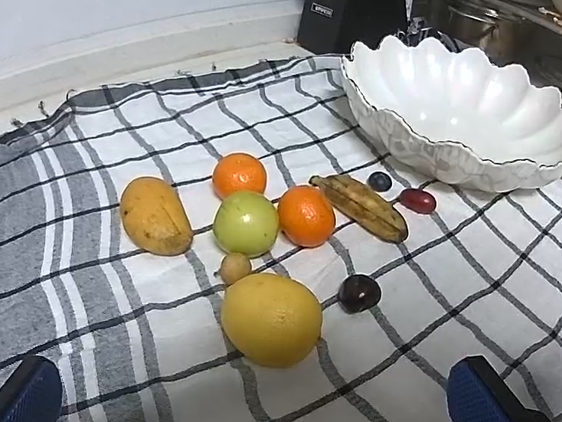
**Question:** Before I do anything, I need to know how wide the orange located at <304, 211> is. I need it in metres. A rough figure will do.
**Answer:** 0.04m

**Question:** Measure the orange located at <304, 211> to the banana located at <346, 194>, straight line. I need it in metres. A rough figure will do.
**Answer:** 0.06m

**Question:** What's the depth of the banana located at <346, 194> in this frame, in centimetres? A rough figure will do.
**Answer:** 38cm

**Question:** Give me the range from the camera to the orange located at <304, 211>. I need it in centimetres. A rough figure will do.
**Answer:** 34cm

